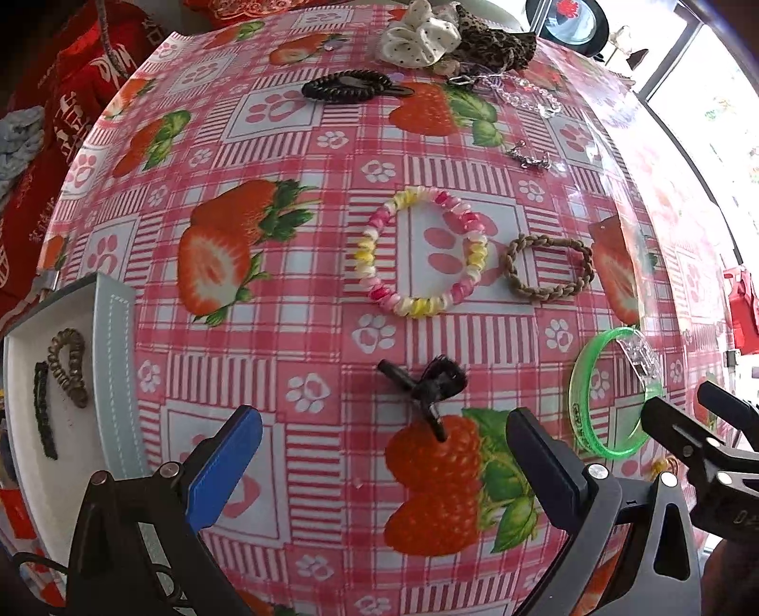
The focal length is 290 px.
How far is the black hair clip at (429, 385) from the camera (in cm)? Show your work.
True span ≈ 2.2 cm
Edges: (414, 399), (456, 363)
Span in pixels = √((456 − 414)² + (399 − 363)²) = 55 px
Depth = focal length × true span / span in pixels = 290 × 2.2 / 55 = 11.6 cm
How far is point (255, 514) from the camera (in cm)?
11.3
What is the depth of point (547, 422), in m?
0.128
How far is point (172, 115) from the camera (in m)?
0.170
